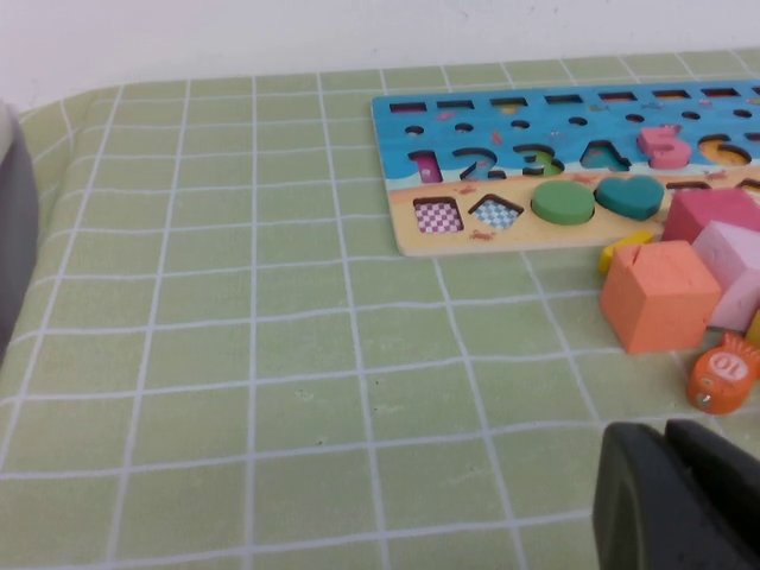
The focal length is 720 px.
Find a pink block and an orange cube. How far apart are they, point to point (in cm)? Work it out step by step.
Pink block: pixel (727, 248), depth ≈ 32.3 cm
Orange cube: pixel (660, 296), depth ≈ 30.4 cm
Gap across the image ≈ 4.2 cm
Depth gap = 32.3 - 30.4 = 1.9 cm
Distance = sqrt(gap across the image^2 + depth gap^2) = sqrt(4.2^2 + 1.9^2) = 4.6 cm
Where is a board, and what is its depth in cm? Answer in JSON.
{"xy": [466, 157], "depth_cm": 45.0}
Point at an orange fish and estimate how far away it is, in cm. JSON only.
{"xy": [724, 374], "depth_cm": 29.8}
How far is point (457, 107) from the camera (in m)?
0.50
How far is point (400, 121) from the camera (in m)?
0.49
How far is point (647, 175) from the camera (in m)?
0.43
